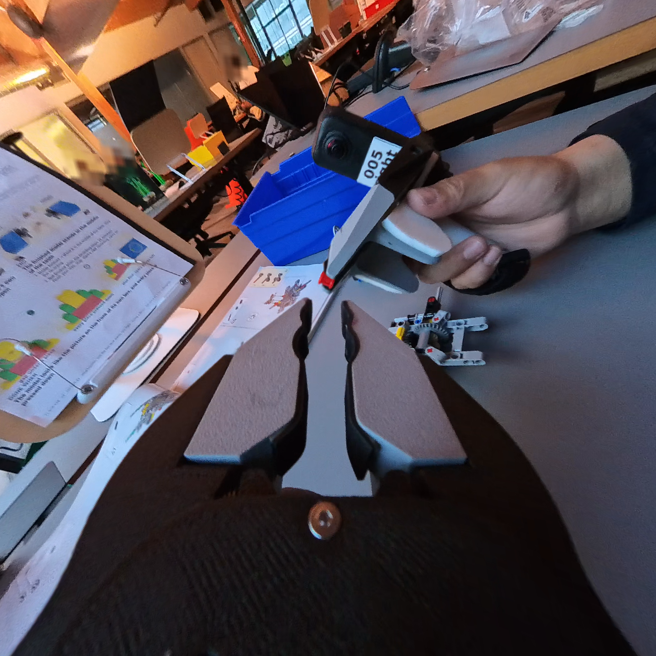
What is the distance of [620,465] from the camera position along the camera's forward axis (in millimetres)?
149

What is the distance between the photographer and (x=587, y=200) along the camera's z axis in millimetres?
199

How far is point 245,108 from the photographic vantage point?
445.8 cm

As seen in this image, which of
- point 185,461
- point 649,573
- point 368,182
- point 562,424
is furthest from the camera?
point 368,182

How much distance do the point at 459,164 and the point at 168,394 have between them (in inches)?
20.71

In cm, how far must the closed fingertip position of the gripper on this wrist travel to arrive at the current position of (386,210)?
6.2

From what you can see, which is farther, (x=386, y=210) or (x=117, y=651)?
(x=386, y=210)

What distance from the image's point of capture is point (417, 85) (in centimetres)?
51.8

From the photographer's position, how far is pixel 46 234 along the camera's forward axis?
0.377 meters

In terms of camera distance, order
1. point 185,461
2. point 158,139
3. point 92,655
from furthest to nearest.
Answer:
point 158,139 > point 185,461 > point 92,655

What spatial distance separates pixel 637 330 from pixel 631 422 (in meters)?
0.068

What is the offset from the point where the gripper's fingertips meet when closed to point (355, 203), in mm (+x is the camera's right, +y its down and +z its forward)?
(39, -158, 231)

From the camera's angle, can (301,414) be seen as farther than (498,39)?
No

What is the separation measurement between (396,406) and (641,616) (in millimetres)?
159

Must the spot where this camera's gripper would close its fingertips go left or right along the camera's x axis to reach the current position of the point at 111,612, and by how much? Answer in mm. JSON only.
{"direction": "left", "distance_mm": 31}

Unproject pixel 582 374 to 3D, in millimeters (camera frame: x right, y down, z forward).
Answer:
(169, 31, 183)

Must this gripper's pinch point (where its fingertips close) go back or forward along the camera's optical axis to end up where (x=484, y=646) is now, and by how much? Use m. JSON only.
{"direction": "back", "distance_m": 0.115}

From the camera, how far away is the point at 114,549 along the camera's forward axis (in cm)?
4.9

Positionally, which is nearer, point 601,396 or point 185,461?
point 185,461

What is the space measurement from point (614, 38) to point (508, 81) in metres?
0.106

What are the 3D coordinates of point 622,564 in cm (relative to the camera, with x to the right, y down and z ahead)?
(13.7, 11.0, 12.8)

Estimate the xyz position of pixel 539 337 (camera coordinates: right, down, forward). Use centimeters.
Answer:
(16.2, 0.7, 21.1)

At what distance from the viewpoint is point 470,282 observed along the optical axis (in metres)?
0.207

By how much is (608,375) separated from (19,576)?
0.568m

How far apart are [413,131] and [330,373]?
0.450m

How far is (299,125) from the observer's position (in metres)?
0.757

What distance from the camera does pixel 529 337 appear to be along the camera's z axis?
0.214 m
